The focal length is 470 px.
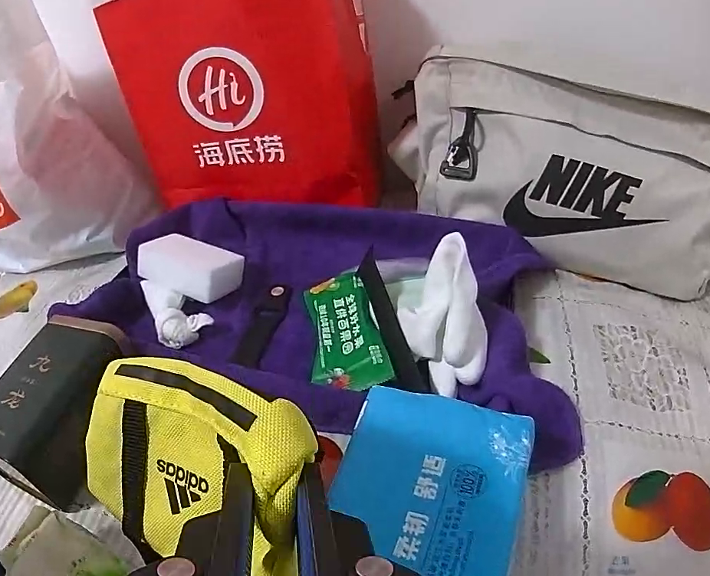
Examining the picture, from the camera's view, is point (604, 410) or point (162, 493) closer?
point (162, 493)

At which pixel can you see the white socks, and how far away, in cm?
[448, 303], 28.3 cm

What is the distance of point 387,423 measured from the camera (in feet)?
0.72

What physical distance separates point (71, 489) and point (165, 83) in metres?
0.37

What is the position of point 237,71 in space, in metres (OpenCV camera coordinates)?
(-0.096, -0.196, 0.381)

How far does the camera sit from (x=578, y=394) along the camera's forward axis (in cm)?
29.1

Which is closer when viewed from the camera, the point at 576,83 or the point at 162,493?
the point at 162,493

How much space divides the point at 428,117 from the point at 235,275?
22.8cm

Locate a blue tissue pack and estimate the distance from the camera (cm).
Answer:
[432,494], 18.5 cm

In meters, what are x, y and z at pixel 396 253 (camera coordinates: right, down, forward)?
(0.037, -0.031, 0.422)

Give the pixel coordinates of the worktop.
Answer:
(685, 388)

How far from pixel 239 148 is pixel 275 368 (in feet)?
0.75

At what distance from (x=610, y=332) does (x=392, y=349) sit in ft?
0.60

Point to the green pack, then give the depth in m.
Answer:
[65, 557], 0.176 m

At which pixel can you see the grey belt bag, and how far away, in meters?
(586,173), 0.349 meters

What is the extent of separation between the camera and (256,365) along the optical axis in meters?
0.33

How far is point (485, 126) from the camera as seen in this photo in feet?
1.25

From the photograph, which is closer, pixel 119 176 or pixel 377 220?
pixel 377 220

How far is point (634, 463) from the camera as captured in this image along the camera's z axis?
244 millimetres

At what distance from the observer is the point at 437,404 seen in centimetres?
22.5

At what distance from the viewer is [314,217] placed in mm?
445

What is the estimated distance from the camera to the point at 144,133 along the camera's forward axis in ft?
1.45

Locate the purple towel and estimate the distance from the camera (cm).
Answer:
[532,394], 26.1 cm
